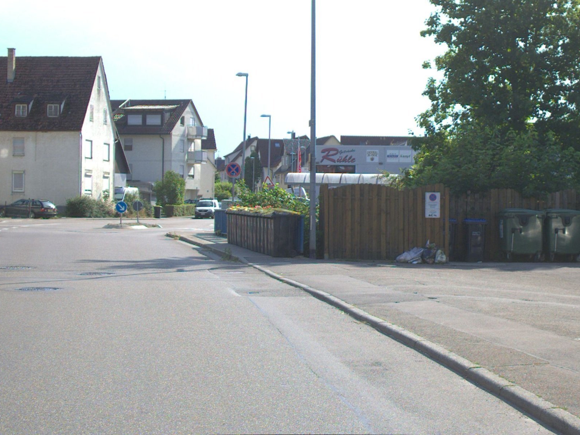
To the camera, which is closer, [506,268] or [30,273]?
[30,273]

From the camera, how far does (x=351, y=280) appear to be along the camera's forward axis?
2234 cm

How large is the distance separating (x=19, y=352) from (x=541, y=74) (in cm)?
3099

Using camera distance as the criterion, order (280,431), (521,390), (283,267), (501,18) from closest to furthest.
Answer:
(280,431), (521,390), (283,267), (501,18)

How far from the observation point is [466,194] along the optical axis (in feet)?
103

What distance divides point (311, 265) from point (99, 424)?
17.9 m

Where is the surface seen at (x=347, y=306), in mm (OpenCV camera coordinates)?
(805, 1241, 17494)

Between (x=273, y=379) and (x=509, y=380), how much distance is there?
2.04 metres

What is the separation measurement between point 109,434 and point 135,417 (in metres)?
0.64

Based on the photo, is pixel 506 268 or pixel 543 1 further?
pixel 543 1

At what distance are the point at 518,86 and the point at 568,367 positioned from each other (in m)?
31.8

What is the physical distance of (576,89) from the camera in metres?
41.1

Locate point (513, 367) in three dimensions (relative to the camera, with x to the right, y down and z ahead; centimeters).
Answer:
(200, 133, 1113)

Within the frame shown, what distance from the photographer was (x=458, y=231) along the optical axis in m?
29.6

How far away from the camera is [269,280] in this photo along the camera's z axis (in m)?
23.4

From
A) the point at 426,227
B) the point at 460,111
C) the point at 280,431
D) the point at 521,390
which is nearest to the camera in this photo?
the point at 280,431

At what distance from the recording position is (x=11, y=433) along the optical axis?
861 cm

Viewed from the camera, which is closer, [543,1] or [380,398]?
[380,398]

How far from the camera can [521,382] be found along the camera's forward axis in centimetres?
1029

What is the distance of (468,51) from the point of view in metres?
42.5

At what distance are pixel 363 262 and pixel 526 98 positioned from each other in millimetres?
13844

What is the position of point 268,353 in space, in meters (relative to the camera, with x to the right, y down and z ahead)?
(-0.22, 1.37, 12.63)

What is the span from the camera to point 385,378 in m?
11.1
